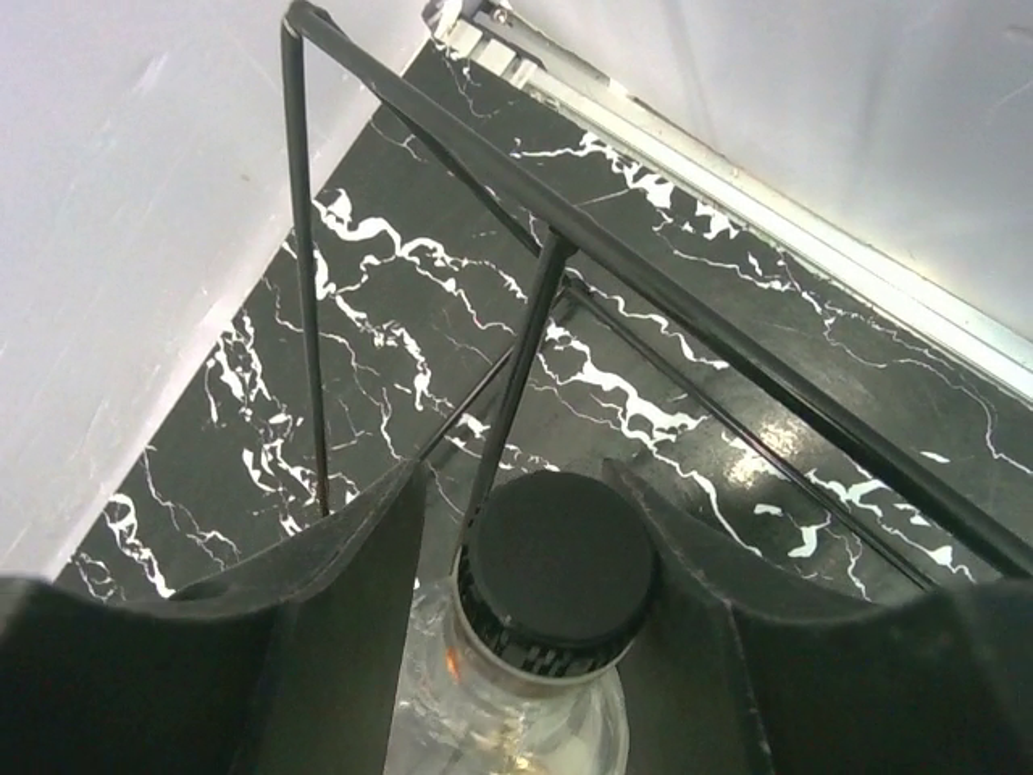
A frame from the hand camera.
the black cap width (real):
0.03 m
